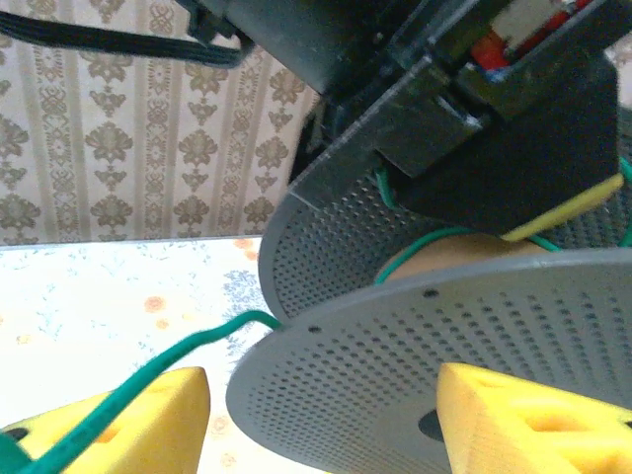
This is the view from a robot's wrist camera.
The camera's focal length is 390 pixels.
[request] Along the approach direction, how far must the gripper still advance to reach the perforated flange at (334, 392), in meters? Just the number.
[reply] 0.023
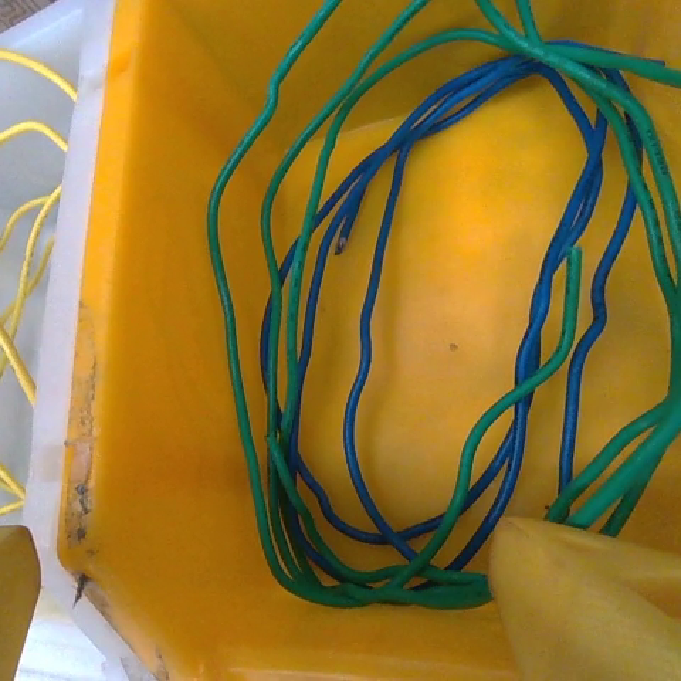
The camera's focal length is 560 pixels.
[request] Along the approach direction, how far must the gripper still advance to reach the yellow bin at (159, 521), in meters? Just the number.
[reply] 0.019
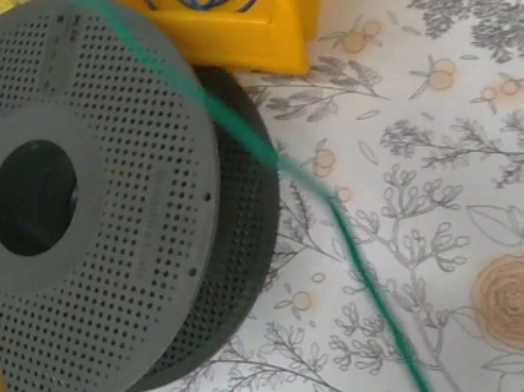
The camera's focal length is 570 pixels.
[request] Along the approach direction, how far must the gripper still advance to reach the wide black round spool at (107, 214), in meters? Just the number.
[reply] 0.140
